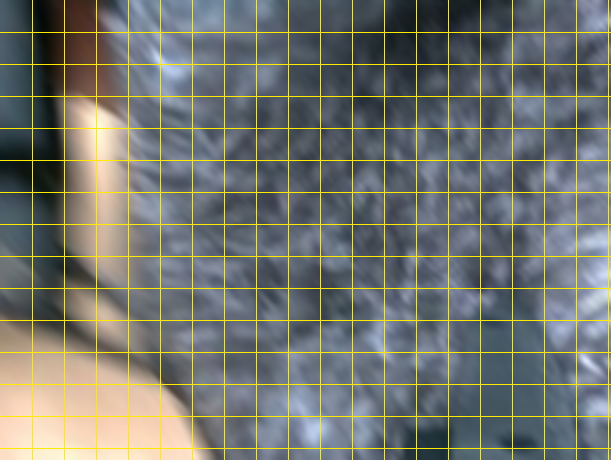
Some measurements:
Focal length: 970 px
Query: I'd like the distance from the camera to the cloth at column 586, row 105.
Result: About 92 mm
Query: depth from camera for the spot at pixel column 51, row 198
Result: About 135 mm
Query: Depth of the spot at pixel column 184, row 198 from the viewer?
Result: About 98 mm
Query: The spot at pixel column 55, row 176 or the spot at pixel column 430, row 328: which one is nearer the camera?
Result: The spot at pixel column 430, row 328
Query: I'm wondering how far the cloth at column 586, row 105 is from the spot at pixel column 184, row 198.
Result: About 40 mm
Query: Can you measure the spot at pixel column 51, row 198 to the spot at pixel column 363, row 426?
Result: About 59 mm
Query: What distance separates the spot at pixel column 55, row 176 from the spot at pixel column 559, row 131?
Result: About 71 mm
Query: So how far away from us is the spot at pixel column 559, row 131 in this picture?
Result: About 94 mm
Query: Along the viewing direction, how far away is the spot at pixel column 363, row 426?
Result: About 96 mm
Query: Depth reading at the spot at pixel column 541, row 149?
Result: About 94 mm
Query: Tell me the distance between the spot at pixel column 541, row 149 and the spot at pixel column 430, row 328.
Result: About 21 mm
